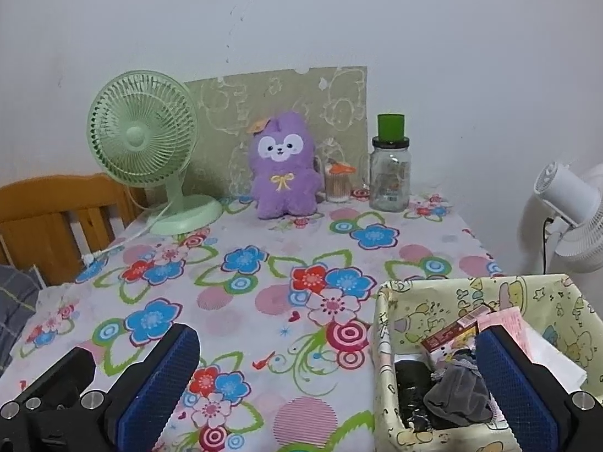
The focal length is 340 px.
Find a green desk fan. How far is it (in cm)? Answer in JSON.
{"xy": [142, 126], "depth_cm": 48.0}
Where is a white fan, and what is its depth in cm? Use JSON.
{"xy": [597, 205], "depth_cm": 61.9}
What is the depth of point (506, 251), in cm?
89.8
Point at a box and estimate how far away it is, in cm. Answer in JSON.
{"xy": [411, 310], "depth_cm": 29.6}
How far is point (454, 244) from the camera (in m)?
0.544
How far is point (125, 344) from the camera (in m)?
0.352
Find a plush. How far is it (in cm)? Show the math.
Location: (289, 181)
Edge pixels: (250, 167), (314, 161)
Size in pixels = sqrt((314 - 250)^2 + (167 - 161)^2) = 64 px
True size ≈ 13.0 cm
Distance from the camera = focal length * true size / size in pixels = 340 * 13.0 / 64 = 69.1 cm
